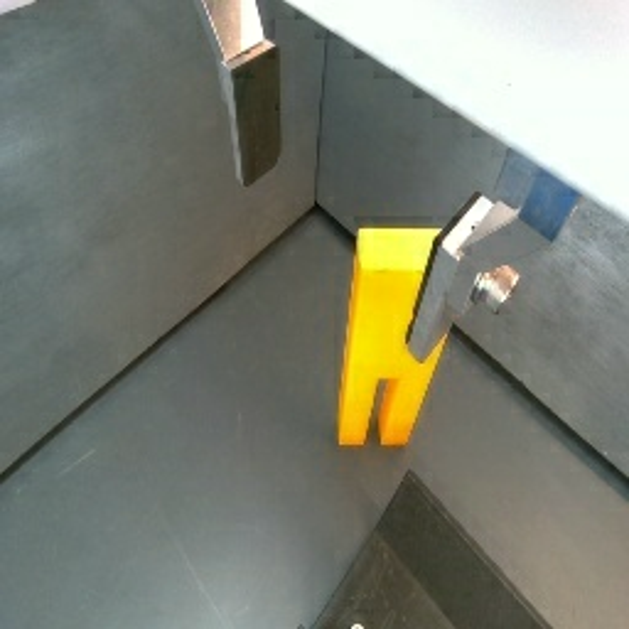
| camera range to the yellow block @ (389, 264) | 178 mm |
